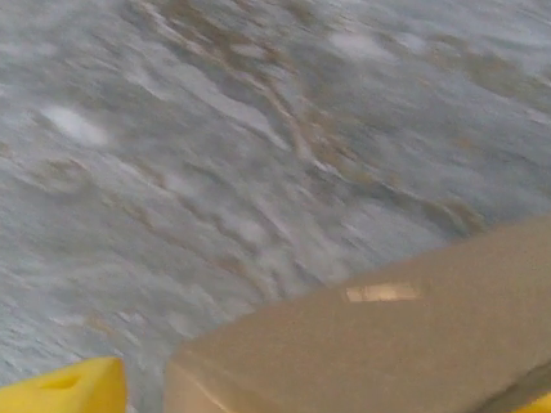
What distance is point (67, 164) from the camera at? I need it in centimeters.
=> 22.5 centimeters.
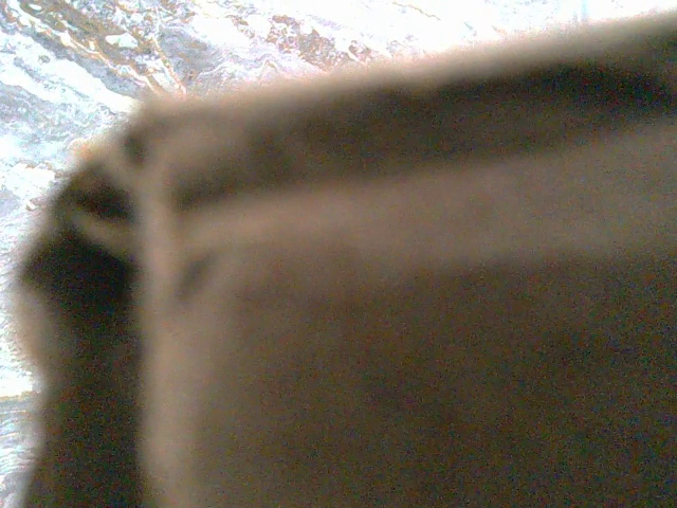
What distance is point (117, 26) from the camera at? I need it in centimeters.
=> 24.0 centimeters.
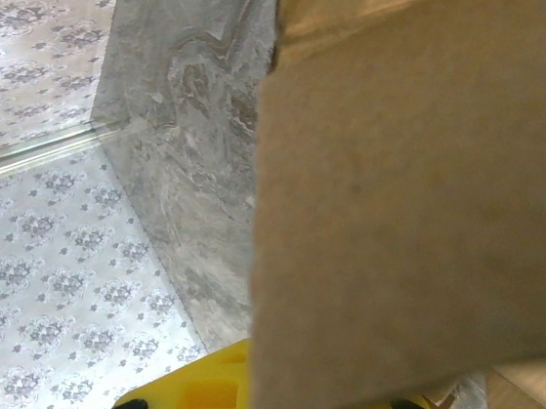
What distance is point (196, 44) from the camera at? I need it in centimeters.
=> 31.6 centimeters.
